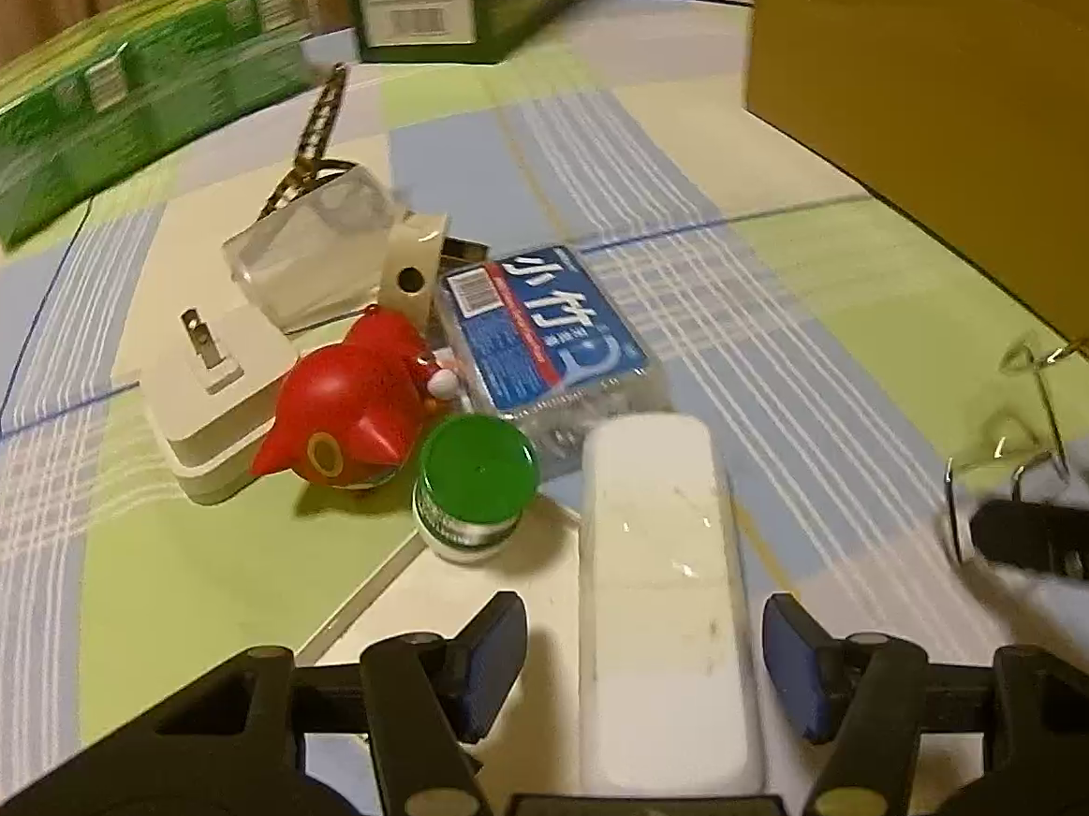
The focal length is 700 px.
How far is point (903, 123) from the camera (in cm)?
30.1
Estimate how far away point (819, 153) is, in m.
0.365
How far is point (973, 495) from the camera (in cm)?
21.5
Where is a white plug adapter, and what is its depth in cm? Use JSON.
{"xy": [217, 395], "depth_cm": 19.9}
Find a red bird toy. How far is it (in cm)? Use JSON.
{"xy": [358, 404], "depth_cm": 18.4}
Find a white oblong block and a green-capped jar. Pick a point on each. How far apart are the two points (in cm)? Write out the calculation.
White oblong block: pixel (662, 591), depth: about 15.3 cm
Green-capped jar: pixel (477, 488), depth: about 17.1 cm
Gap in the image plane: about 5.1 cm
Depth gap = 17.1 - 15.3 = 1.8 cm
Distance = sqrt(gap in the image plane^2 + depth gap^2) = sqrt(5.1^2 + 1.8^2) = 5.4 cm
